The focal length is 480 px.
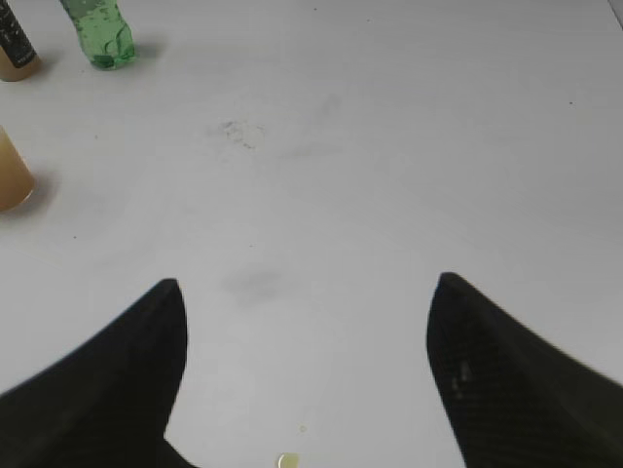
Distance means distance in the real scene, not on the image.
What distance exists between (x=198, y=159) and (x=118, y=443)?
16.17 inches

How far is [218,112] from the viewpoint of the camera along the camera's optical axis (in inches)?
20.16

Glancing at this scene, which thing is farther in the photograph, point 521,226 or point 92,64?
point 92,64

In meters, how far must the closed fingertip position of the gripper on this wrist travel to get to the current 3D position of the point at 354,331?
0.236

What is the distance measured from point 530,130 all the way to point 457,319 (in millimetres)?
412

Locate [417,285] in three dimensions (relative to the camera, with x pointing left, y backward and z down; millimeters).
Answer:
(-79, -367, 53)

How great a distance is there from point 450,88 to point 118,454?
49.7 centimetres

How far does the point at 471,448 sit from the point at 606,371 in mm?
278

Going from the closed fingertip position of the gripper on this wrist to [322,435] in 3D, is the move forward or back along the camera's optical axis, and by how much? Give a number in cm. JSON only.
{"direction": "forward", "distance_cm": 18.6}

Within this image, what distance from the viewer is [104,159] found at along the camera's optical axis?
0.478 metres

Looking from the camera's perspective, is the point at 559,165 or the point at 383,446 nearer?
the point at 383,446

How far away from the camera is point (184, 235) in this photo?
1.349 ft

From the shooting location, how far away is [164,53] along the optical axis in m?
0.588

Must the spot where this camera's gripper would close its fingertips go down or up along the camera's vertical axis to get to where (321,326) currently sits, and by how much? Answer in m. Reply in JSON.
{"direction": "down", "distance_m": 0.055}

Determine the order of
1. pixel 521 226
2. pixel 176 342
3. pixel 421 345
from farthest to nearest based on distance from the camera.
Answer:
1. pixel 521 226
2. pixel 421 345
3. pixel 176 342

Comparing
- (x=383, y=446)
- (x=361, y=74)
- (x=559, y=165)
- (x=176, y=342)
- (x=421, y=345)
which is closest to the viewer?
(x=176, y=342)

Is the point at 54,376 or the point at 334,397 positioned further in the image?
the point at 334,397

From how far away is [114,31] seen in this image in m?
0.554

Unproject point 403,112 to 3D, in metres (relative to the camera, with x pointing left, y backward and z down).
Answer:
(-0.092, -0.491, -0.106)

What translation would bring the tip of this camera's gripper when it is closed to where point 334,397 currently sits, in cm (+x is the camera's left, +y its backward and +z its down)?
(-1.5, -20.0, 9.5)

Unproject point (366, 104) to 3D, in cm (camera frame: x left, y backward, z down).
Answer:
(-5.6, -50.3, -11.7)

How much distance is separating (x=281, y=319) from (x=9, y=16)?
47.2cm

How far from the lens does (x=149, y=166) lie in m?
0.467

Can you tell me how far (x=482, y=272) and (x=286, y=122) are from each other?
0.805 ft

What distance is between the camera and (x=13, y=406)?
67 millimetres

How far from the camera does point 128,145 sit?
48.8cm

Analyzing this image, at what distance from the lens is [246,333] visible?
352 mm
